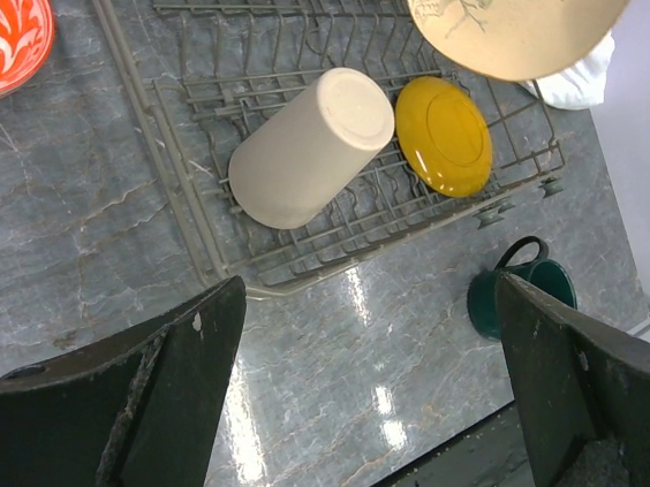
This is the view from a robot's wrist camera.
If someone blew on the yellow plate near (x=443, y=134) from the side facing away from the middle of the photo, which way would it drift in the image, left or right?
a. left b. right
a. left
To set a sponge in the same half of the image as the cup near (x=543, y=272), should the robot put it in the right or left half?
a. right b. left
a. right
